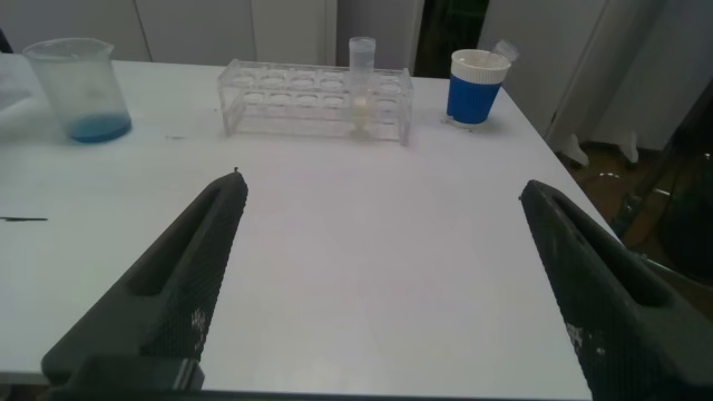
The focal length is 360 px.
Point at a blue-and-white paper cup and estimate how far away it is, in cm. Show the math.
Position in the image: (479, 66)
Edge pixels: (475, 122), (482, 50)
Apparent size = √((482 - 475)² + (122 - 50)²) = 72 px
Actual size ≈ 10.0 cm
Distance from the camera = focal length × actual size / apparent size = 360 × 10.0 / 72 = 50.0 cm
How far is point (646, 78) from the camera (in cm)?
163.0
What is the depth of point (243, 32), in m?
1.28
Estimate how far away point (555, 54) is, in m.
1.40
